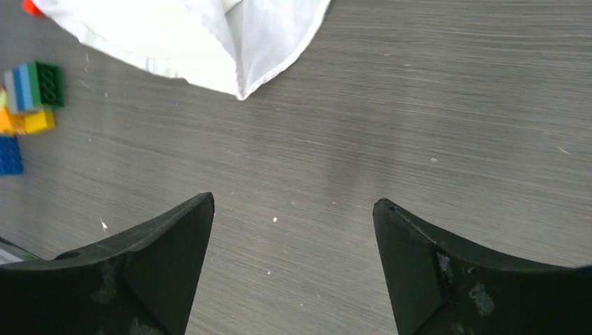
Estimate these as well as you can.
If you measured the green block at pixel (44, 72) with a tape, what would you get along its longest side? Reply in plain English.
The object referred to as the green block at pixel (44, 72) is roughly 6.2 cm long.

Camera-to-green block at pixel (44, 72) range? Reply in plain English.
The scene depth at the green block at pixel (44, 72) is 43.5 cm.

